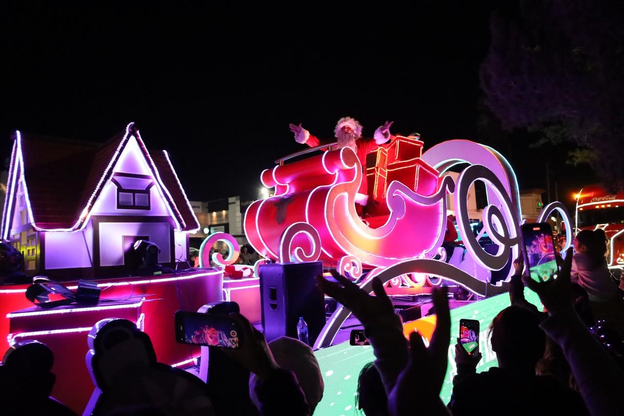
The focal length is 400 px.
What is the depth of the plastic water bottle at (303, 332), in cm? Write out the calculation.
Opposite edges: (301, 316), (303, 342)
Physical size ≈ 27.2 cm
Apparent size = √((303 − 301)² + (342 − 316)²) = 26 px
Distance = focal length × physical size / apparent size = 400 × 27.2 / 26 = 418.5 cm
